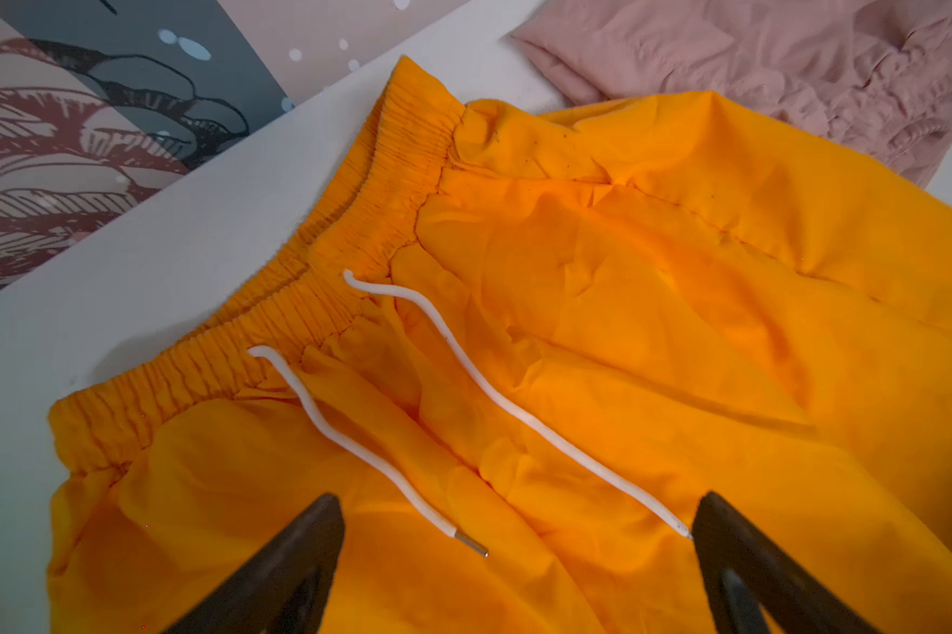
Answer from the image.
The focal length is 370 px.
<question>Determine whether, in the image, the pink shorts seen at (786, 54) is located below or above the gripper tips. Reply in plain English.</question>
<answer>In the image, the pink shorts seen at (786, 54) is above the gripper tips.</answer>
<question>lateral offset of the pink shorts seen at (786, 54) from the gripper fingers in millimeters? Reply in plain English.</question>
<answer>Roughly 189 mm right for the pink shorts seen at (786, 54).</answer>
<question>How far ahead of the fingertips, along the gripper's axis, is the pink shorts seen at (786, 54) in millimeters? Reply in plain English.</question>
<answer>229 mm or so.</answer>
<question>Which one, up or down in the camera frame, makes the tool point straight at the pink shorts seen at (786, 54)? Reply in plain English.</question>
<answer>It's up.</answer>
